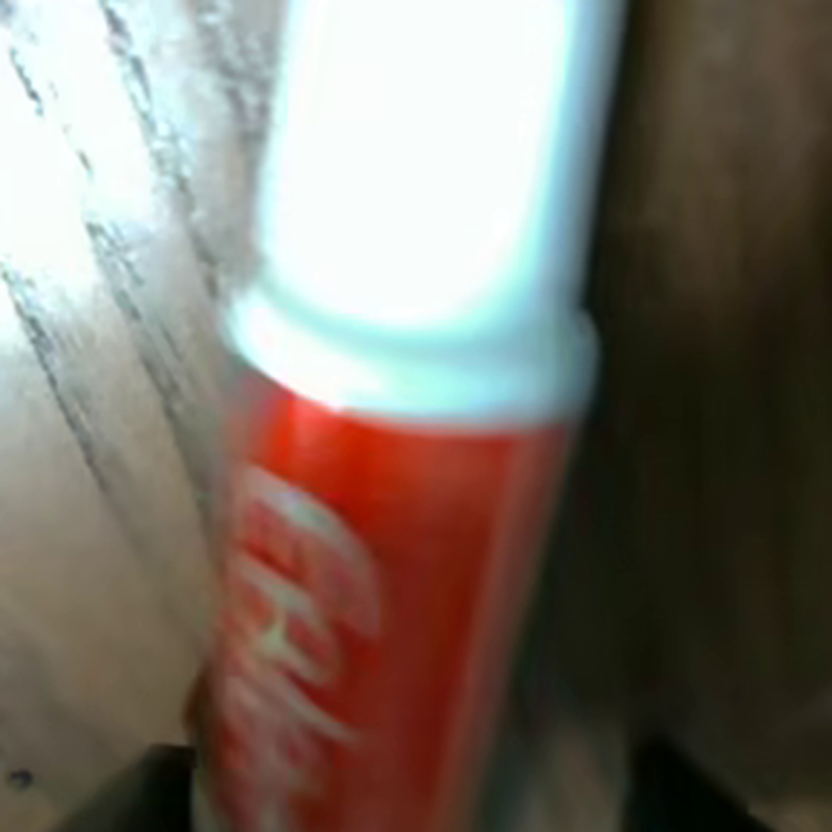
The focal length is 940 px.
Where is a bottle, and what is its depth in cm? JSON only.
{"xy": [410, 329], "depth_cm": 5.9}
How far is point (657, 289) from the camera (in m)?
0.068
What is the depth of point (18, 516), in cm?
8.4
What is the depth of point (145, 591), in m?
0.087
